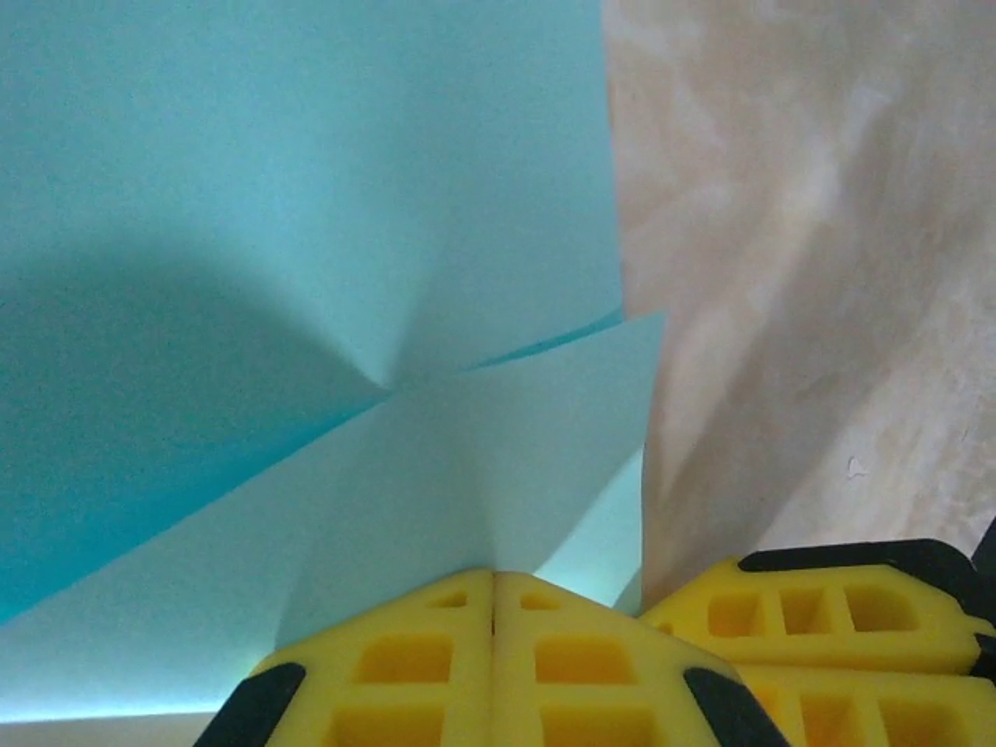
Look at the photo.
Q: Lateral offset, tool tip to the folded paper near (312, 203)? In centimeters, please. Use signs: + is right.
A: -1.8
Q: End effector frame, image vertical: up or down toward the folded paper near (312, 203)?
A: up
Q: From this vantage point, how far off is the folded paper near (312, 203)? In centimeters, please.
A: 6.1
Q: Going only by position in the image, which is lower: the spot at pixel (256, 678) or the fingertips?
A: the spot at pixel (256, 678)
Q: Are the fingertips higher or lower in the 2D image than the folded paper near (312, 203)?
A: lower
